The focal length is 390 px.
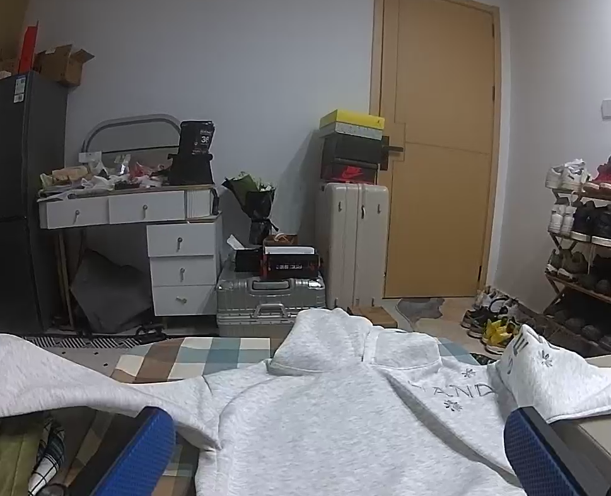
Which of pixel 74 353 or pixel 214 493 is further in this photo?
pixel 74 353

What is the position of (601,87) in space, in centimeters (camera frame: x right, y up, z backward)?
(137.5, 83.4, -133.9)

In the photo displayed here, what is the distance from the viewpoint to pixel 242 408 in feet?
1.654

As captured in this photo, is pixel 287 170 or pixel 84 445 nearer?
pixel 84 445

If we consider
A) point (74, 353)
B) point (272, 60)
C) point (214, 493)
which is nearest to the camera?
point (214, 493)

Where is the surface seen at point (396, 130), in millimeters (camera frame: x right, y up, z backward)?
(511, 694, -2134)

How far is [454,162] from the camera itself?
2204 millimetres

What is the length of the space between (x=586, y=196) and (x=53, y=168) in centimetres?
258.3

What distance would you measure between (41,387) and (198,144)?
152.9 centimetres

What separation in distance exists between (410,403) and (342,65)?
197.4 cm

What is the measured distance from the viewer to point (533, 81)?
1878 mm

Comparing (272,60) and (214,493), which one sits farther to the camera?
(272,60)

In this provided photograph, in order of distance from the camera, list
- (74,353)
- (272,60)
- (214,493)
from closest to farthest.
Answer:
(214,493) → (74,353) → (272,60)

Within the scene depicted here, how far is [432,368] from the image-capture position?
0.614 meters

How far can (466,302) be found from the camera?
7.499ft

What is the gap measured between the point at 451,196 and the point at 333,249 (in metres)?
0.967

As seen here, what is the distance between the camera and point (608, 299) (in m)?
1.135

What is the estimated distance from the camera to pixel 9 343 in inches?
12.48

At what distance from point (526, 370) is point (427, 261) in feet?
6.159

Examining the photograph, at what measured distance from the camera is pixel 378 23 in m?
1.986

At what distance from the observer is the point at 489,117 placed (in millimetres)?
2164

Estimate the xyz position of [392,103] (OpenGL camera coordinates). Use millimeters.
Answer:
(485, 852, -2099)

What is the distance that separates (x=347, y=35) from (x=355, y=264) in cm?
133.2
